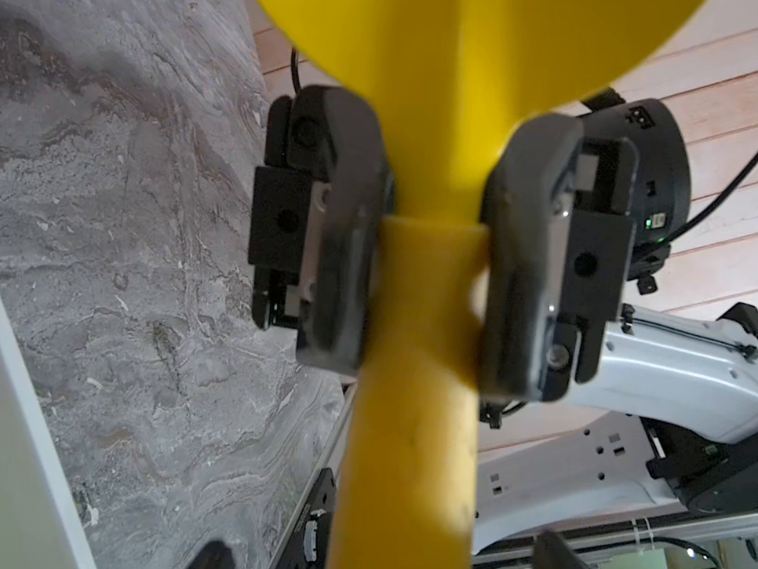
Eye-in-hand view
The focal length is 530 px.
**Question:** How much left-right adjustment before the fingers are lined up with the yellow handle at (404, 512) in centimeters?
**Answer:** right by 0.3 cm

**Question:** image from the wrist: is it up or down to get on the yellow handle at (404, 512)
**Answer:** up

